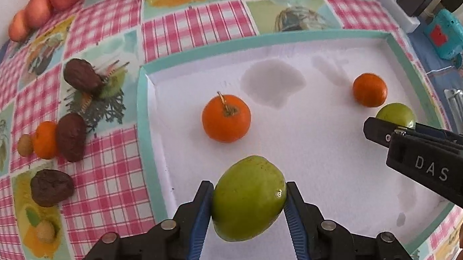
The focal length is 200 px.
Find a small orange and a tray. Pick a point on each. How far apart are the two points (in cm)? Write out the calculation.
Small orange: at (226, 118), depth ≈ 13.8 cm
Tray: at (293, 78), depth ≈ 18.6 cm
Gap in the image plane ≈ 7.1 cm
Depth gap = 18.6 - 13.8 = 4.8 cm
Distance = √(gap in the image plane² + depth gap²) = √(7.1² + 4.8²) = 8.6 cm
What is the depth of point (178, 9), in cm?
20.1
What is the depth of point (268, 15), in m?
0.208
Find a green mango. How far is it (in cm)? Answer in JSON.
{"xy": [250, 193], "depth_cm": 9.3}
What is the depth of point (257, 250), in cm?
13.9
